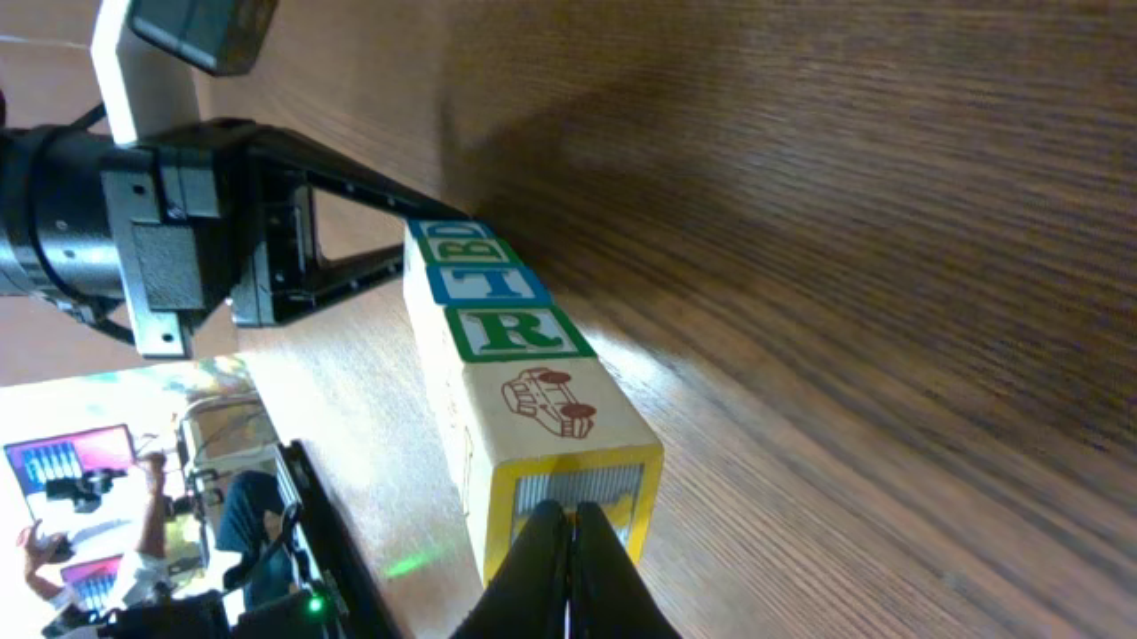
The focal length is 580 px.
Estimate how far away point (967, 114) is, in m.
0.10
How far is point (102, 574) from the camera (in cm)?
206.0
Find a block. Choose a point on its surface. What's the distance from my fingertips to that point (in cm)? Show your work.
Where the fingertips would meet: pixel (562, 529), depth ~ 9.5 cm
Block: pixel (464, 284), depth ~ 15.4 cm
Ahead = object depth - fingertip depth = 15.4 - 9.5 = 5.9 cm
Right of the fingertips ~ -2.6 cm
Down from the fingertips ~ -4.4 cm
Straight-line distance = sqrt(ahead**2 + right**2 + down**2) = sqrt(5.9**2 + (-2.6)**2 + (-4.4)**2) = 7.8 cm
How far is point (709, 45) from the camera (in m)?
0.13
